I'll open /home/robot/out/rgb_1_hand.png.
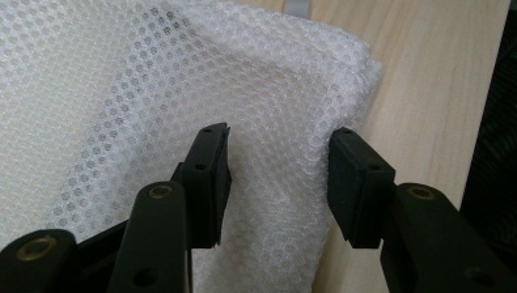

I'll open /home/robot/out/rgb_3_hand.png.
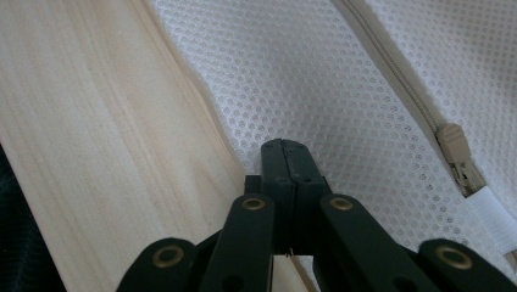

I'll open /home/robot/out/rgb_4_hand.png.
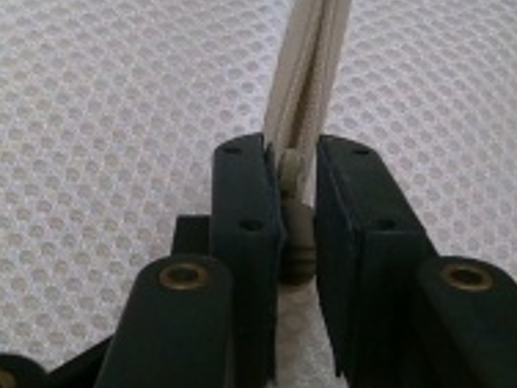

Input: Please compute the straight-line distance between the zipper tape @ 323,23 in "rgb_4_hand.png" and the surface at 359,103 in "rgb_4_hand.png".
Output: approximately 0.9 inches
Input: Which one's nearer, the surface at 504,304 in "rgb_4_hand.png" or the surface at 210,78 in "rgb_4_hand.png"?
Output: the surface at 504,304 in "rgb_4_hand.png"
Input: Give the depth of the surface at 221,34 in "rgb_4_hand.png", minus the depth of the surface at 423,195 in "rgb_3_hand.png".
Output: 1.6 inches
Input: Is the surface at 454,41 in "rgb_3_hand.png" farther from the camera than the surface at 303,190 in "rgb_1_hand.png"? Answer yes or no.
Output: yes
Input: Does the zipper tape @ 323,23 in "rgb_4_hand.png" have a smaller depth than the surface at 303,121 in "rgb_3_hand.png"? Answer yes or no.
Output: no
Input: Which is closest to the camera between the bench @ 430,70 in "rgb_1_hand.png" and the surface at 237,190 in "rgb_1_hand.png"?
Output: the surface at 237,190 in "rgb_1_hand.png"
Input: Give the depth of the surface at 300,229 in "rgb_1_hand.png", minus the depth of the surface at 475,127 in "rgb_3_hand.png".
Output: -1.0 inches
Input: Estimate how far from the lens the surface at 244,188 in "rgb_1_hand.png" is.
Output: approximately 3.8 inches
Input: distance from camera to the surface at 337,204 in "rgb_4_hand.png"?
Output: approximately 3.4 inches
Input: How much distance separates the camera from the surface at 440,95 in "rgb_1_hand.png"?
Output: approximately 4.9 inches
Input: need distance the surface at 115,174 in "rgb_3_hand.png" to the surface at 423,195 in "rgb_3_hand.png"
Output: approximately 4.8 inches
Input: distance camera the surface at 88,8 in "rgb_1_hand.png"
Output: approximately 5.0 inches
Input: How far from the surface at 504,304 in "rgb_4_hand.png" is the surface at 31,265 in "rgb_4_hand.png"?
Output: approximately 3.4 inches
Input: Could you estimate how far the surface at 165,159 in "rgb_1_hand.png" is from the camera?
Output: approximately 3.9 inches
